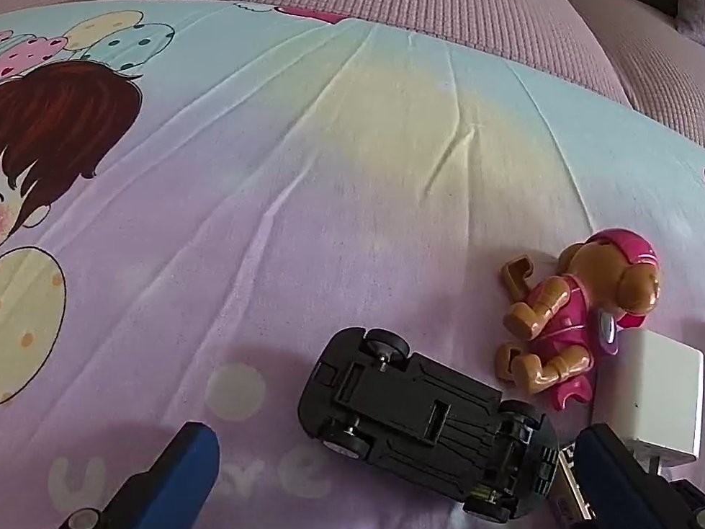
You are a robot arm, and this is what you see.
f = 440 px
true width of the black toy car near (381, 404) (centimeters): 3.2
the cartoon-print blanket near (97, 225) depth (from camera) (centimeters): 14.0
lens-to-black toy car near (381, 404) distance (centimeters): 11.2
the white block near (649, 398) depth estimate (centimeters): 13.0
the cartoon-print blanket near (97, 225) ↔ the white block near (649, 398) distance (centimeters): 20.9
